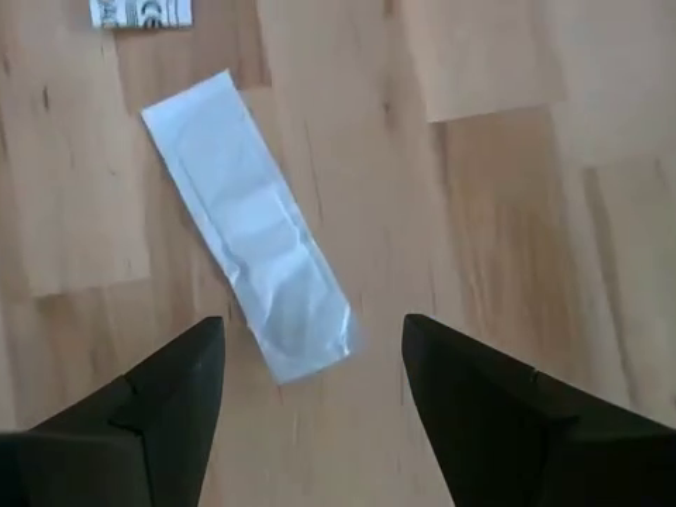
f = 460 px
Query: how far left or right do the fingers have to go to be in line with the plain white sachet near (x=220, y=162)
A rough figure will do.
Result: Just about 3 cm to the left.
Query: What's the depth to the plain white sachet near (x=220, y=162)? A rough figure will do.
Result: 13 cm from the camera.
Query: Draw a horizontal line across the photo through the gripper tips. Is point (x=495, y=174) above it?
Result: Yes.
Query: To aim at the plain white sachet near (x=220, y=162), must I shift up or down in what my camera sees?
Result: It's up.
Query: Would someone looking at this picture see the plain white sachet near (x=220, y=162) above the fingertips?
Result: Yes.
